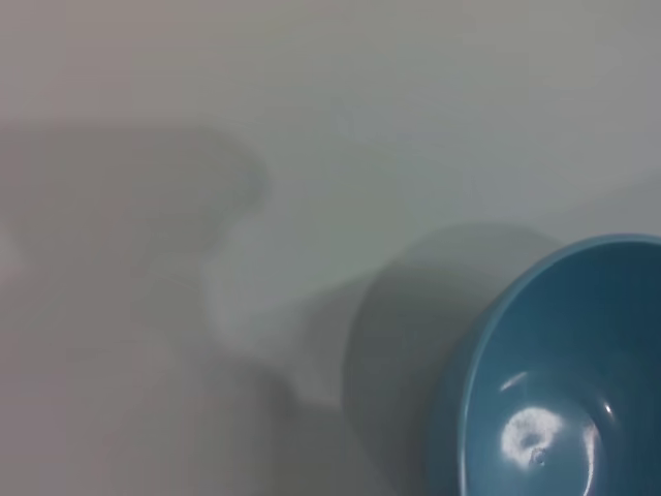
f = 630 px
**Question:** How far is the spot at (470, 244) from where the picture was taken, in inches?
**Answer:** 10.6 in or so.

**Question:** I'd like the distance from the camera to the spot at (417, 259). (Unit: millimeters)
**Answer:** 261 mm.

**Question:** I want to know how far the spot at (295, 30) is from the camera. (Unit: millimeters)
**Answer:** Estimated at 275 mm.

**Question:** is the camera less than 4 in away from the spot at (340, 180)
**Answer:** No

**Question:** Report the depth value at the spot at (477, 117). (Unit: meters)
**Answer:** Around 0.290 m.

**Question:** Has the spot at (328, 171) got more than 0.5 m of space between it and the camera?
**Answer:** No

